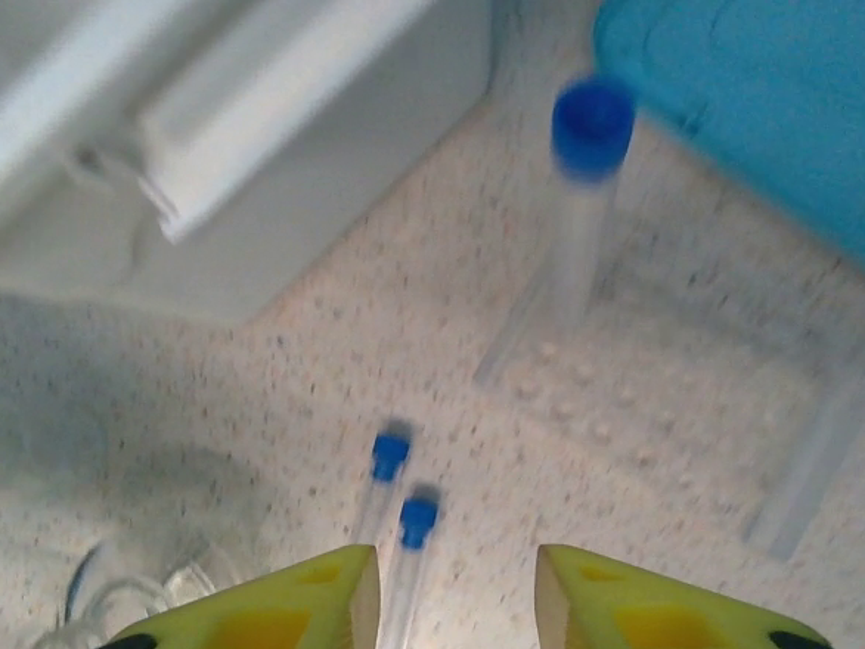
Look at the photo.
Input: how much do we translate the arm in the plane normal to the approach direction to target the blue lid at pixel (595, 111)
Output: 2.6cm right and 6.6cm up, roughly.
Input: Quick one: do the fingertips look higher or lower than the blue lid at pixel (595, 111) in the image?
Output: The fingertips are lower in the image.
